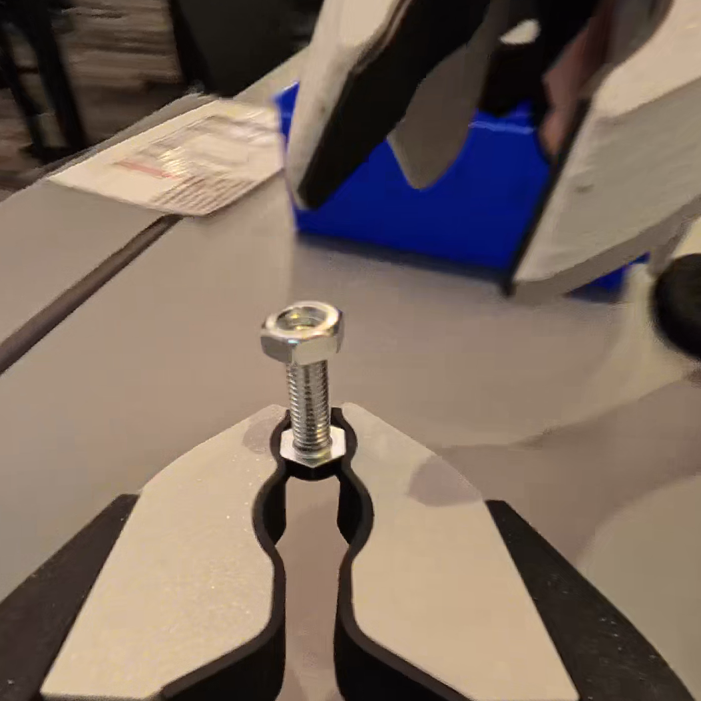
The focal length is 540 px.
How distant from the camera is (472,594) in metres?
0.074

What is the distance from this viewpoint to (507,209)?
0.414 meters

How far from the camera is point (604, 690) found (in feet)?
0.200

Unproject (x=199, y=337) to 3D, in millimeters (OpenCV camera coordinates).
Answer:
(-105, -5, 367)

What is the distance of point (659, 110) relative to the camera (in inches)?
2.74

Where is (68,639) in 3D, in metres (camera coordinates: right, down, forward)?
(-0.037, 0.037, 0.062)

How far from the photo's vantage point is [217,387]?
12.92 inches

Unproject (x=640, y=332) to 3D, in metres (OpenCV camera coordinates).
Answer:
(0.197, -0.006, 0.389)

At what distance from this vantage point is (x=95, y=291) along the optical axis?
0.410 meters

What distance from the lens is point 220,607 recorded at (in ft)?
0.224

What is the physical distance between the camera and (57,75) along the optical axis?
0.843 meters

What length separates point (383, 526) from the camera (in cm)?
8.6
